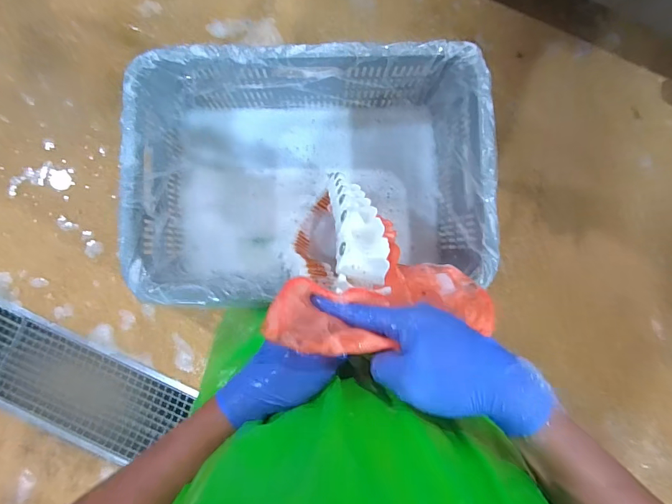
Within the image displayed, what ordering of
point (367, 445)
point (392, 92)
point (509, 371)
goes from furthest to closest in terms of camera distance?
1. point (392, 92)
2. point (509, 371)
3. point (367, 445)

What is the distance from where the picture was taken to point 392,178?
2.549ft

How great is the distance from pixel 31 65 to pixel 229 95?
1.158 metres

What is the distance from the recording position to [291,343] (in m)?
0.295

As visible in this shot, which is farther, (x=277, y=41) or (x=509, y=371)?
(x=277, y=41)

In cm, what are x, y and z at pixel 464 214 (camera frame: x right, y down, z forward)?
(20.3, -6.1, 63.8)

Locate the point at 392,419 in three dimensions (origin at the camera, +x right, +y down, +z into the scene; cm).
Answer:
(4.1, 12.0, 30.3)

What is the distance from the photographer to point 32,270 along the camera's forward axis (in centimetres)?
129.0

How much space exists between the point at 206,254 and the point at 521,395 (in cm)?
60.2

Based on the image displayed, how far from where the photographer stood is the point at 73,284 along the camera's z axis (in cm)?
134.0

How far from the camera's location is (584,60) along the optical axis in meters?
1.346

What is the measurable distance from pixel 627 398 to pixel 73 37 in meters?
2.264

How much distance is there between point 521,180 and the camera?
134.7 cm

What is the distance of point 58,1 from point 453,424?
1.800 meters

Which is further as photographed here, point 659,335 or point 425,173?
point 659,335

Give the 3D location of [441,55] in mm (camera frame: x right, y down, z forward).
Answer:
(154, -289, 571)

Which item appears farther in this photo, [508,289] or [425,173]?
[508,289]

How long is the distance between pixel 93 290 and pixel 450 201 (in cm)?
125.5

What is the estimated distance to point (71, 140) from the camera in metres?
1.326

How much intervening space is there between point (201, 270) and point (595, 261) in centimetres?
127.3

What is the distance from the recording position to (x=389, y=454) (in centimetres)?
25.8

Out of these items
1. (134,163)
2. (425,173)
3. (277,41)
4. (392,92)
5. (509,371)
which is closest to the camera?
(509,371)

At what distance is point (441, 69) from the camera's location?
2.029 ft
